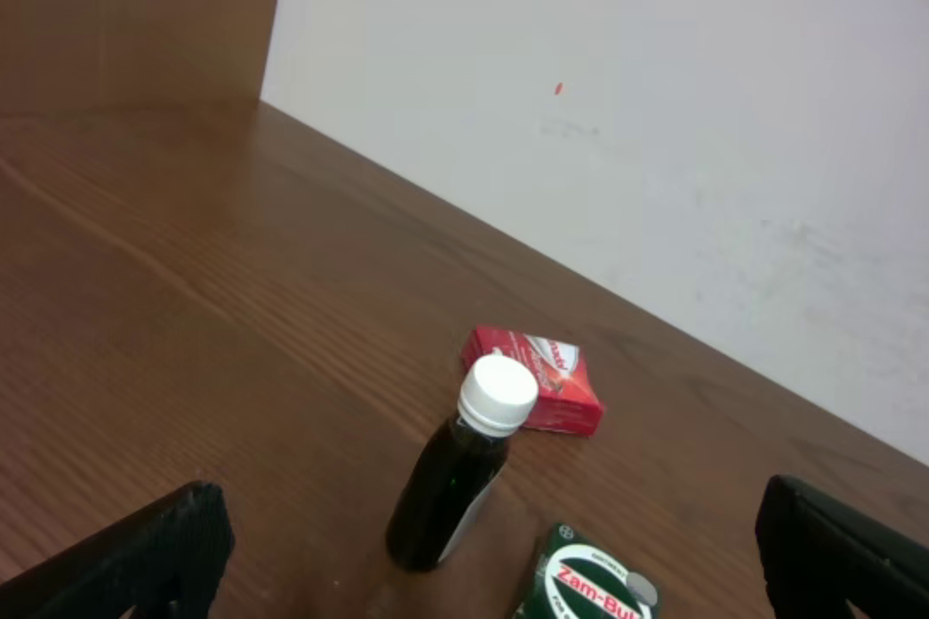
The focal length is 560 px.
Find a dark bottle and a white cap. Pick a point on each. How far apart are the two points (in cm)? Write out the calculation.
Dark bottle: pixel (463, 456), depth ~ 22.8 cm
White cap: pixel (498, 398), depth ~ 21.7 cm
Difference across the image ~ 2.9 cm
Depth difference = 22.8 - 21.7 = 1.1 cm
Straight-line distance = sqrt(difference across the image**2 + depth difference**2) = sqrt(2.9**2 + 1.1**2) = 3.1 cm
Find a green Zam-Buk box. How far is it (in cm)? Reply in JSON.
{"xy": [585, 587], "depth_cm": 26.3}
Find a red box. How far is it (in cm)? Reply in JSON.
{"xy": [570, 410], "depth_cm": 37.6}
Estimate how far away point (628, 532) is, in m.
0.341
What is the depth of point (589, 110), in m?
0.574
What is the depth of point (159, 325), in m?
0.335
